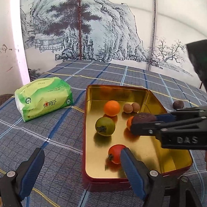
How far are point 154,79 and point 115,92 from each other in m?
0.350

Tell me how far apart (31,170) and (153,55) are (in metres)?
0.897

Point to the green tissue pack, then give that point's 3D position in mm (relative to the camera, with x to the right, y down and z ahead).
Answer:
[44,98], at (-130, -13, 240)

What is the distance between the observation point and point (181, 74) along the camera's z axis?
756mm

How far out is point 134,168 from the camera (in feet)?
0.263

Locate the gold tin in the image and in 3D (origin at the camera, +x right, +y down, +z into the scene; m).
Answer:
(151, 154), at (0.096, 0.093, 0.203)

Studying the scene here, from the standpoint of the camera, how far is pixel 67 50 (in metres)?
0.785

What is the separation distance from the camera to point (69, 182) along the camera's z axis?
0.140 meters

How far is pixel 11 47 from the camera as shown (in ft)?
2.292

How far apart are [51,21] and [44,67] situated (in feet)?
1.283

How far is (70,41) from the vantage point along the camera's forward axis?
2.450 ft

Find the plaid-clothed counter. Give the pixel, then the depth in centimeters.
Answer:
[48, 133], 21.2 centimeters

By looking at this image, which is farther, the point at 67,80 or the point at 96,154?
the point at 67,80

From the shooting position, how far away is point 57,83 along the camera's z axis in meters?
0.279

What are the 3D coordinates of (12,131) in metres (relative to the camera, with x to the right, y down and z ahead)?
(-0.196, 0.056, 0.199)

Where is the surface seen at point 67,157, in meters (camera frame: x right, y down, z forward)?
(-0.058, 0.088, 0.176)

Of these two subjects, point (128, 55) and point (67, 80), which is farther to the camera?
point (128, 55)

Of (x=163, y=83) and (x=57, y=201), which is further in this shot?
(x=163, y=83)

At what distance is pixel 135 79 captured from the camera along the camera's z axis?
0.514 metres

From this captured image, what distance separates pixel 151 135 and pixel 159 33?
811 millimetres

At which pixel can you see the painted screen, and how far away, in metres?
(103,25), 0.674 metres
